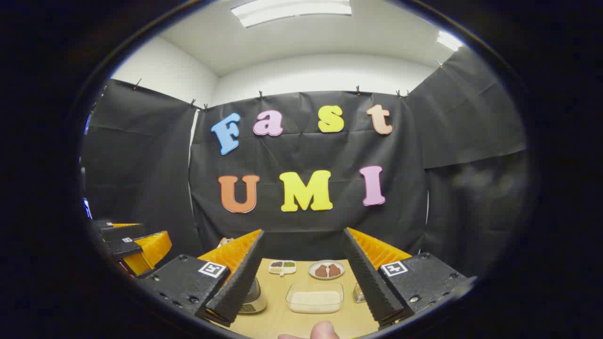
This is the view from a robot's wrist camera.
viewer distance to the point at (385,212): 91.5 centimetres
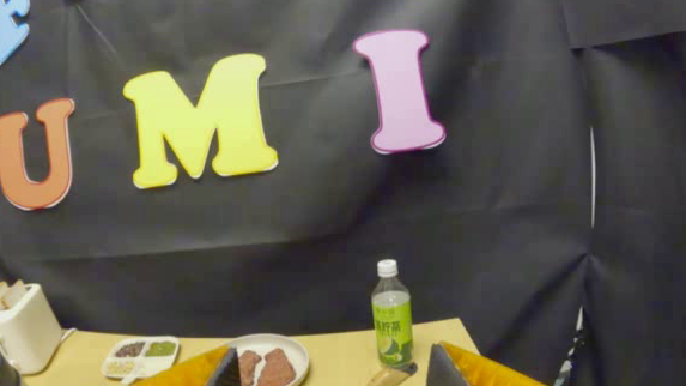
viewer distance to the point at (516,42): 78.2 centimetres
